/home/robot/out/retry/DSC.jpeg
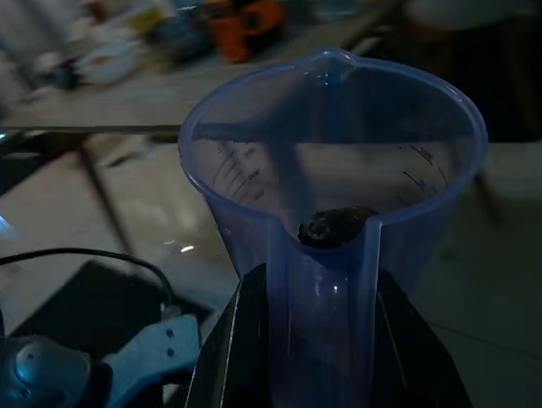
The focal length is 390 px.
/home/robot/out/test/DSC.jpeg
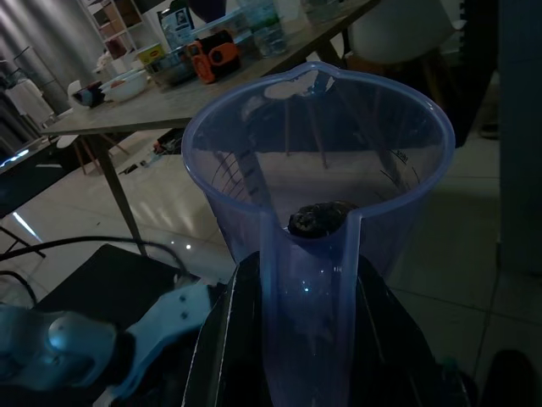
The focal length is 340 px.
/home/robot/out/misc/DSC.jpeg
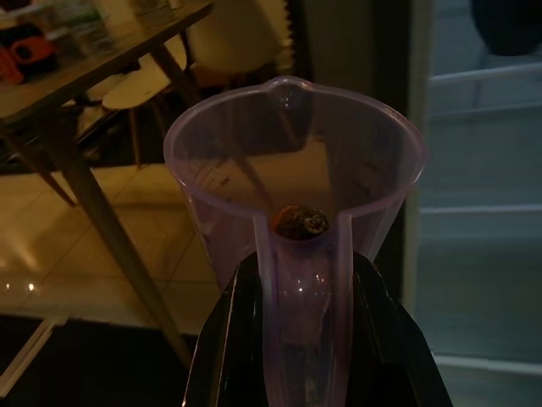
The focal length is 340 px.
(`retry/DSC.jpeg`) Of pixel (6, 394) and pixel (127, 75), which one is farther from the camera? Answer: Pixel (127, 75).
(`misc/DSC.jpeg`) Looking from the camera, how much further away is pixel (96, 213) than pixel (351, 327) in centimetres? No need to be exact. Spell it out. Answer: Sixty-three centimetres.
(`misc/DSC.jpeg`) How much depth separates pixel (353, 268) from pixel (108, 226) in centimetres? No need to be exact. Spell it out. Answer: Sixty-five centimetres.
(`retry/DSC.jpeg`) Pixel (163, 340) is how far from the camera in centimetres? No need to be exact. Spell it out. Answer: Thirty-three centimetres.
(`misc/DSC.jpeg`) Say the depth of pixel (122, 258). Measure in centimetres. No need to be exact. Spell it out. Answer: Seventy-seven centimetres.
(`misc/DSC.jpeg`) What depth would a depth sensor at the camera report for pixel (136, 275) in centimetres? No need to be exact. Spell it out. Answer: Seventy-nine centimetres.
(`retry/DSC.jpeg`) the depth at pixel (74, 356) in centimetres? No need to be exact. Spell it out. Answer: Thirty-one centimetres.
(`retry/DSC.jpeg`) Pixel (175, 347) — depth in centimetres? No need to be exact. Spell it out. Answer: Thirty-two centimetres.
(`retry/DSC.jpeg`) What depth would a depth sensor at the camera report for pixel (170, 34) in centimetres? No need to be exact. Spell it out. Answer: Eighty-six centimetres.
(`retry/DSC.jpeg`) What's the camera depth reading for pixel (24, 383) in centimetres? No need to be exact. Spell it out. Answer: Twenty-eight centimetres.
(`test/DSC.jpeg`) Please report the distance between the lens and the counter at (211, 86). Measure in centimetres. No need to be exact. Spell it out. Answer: Eighty-one centimetres.
